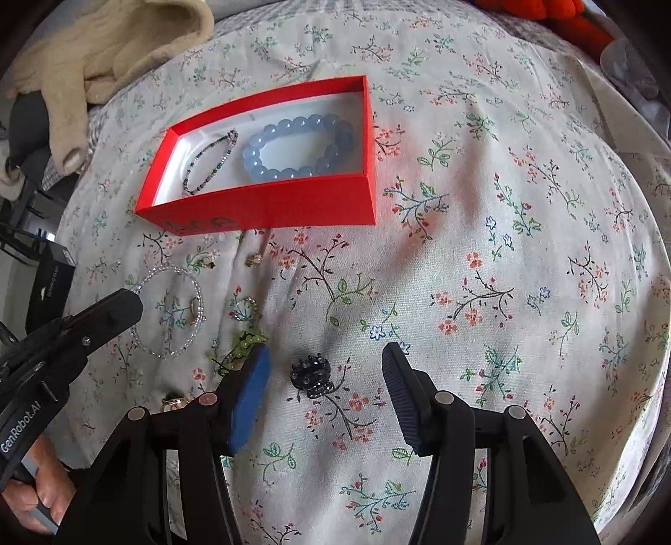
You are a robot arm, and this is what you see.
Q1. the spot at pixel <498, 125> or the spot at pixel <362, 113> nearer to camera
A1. spot at pixel <362, 113>

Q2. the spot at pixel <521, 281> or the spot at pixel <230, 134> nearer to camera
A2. spot at pixel <521, 281>

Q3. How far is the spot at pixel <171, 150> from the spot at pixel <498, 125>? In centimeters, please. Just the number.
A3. 30

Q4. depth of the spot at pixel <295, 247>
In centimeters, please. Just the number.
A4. 17

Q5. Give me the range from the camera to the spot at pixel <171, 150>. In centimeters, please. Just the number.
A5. 18

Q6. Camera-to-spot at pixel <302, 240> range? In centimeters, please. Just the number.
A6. 18

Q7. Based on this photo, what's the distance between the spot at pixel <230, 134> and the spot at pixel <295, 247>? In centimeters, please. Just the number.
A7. 11

